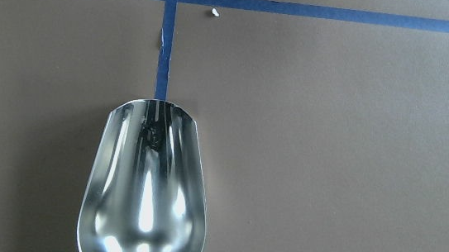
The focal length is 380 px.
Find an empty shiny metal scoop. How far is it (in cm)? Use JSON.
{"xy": [142, 217], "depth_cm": 30.7}
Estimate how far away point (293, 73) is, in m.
0.327
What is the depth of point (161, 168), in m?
0.313
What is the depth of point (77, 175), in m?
0.327
